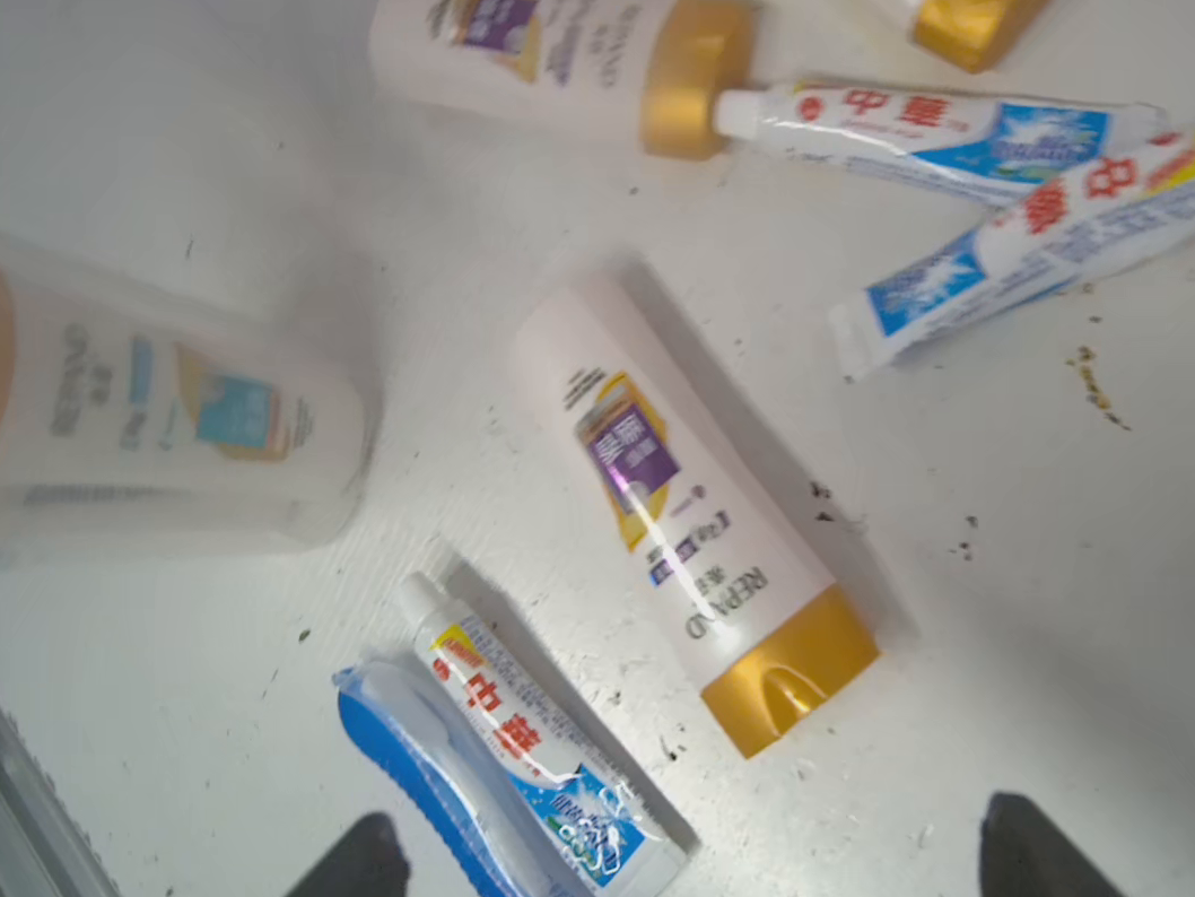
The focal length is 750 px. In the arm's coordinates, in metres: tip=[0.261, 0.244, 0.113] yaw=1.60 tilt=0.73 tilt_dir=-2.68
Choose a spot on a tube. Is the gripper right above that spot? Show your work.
Tube: at (537, 740)
Where the gripper would land: (776, 731)
Error right in the image ≈ -0.065 m
Error up in the image ≈ -0.008 m
Image right, in the arm's axes = (cos(yaw), sin(yaw)) = (cos(1.60), sin(1.60)) = (-0.029, 1.000)
Image up, in the arm's axes = (-sin(yaw), cos(yaw)) = (-1.000, -0.029)
Move = error right * image right + error up * image up = -0.065 * (-0.029, 1.000) + (-0.008) * (-1.000, -0.029) = (0.010, -0.065) m
Goal = tip + move = (0.261, 0.244) + (0.010, -0.065) = (0.271, 0.179) m
Length of the move = sqrt(0.010^2 + (-0.065)^2) = 0.066 m
Lined up (within 0.02 m)? 0.066 >= 0.02, so no
